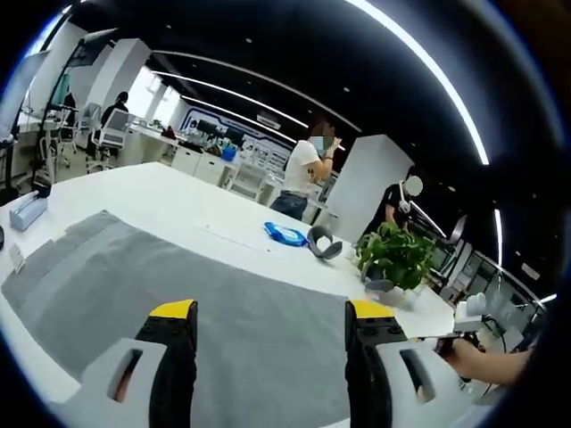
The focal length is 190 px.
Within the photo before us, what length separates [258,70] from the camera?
9.701 feet

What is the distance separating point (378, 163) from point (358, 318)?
146.35 inches

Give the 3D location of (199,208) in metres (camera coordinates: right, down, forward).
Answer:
(-0.284, -0.032, 0.636)

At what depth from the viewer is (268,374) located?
0.186 meters

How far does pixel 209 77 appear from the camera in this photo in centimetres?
378.1

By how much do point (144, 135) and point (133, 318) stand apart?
3451 mm

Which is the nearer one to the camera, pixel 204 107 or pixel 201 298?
pixel 201 298

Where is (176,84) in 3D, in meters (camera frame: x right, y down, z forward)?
(-3.357, -4.358, 4.357)

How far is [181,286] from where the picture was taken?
273 millimetres

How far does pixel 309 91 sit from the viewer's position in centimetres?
311.0

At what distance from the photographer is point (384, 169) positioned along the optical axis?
3.127 m

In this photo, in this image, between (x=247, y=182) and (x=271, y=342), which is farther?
(x=247, y=182)

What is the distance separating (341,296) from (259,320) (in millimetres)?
307

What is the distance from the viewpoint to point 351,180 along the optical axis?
363.1 centimetres

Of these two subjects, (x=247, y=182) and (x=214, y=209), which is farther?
(x=247, y=182)

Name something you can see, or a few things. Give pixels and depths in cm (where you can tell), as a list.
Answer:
- white table [169,201]: 56.1 cm
- small box [28,209]
- grey towel [178,286]: 26.9 cm

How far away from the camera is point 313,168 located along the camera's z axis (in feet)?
4.080

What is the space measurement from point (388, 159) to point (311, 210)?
1881mm
